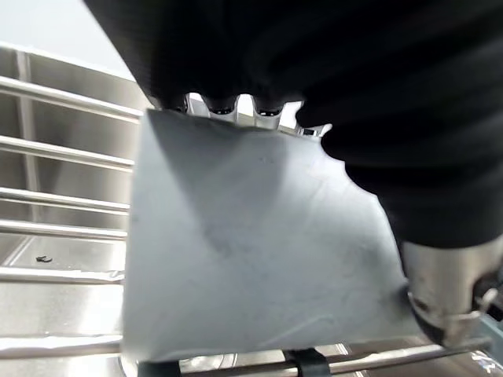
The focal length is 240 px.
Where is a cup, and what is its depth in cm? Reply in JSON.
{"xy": [251, 250], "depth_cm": 7.6}
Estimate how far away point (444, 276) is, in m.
0.066
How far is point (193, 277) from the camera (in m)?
0.068
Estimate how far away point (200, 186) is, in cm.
7.5
